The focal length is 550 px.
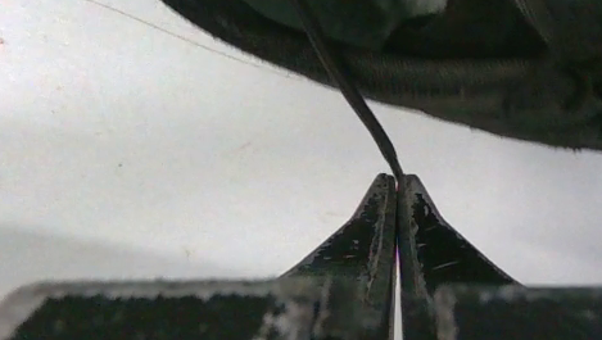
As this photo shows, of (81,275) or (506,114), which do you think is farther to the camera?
(81,275)

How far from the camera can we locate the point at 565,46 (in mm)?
135

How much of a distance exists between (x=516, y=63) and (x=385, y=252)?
0.248ft

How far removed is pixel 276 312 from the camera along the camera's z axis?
0.035 metres

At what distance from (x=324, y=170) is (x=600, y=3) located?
0.163m

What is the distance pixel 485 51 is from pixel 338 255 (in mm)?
83

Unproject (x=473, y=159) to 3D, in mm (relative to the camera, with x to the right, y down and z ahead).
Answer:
(93, -5, 289)

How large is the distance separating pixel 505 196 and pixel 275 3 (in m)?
0.211

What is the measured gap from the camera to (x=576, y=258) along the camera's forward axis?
34.5 centimetres

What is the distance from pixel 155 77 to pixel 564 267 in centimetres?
27.7

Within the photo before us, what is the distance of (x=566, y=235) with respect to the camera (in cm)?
33.2

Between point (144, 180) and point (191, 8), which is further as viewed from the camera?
point (144, 180)

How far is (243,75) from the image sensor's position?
24.7cm

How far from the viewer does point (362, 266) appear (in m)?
0.086

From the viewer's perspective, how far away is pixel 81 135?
25.5 cm

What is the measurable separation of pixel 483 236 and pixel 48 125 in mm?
232

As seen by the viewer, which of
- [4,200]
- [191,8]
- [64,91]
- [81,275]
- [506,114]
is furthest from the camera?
[81,275]

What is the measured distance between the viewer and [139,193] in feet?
0.902

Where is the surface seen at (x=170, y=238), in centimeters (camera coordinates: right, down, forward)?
(-6.3, 3.3, 29.2)

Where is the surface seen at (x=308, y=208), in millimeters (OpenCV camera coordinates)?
(5, 20, 293)

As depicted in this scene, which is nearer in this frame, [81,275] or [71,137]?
[71,137]

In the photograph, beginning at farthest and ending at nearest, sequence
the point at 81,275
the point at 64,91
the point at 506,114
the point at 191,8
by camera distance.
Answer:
the point at 81,275 → the point at 64,91 → the point at 506,114 → the point at 191,8

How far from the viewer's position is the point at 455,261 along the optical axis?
0.085 metres
